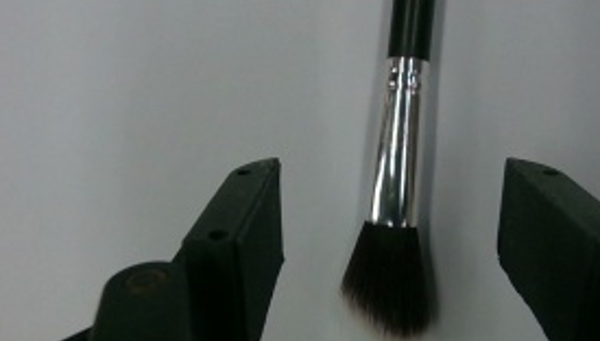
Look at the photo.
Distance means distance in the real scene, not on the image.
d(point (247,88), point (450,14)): 0.071 m.
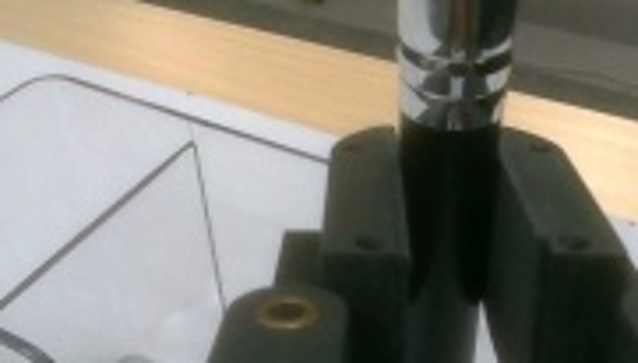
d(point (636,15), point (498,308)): 1.895 m.
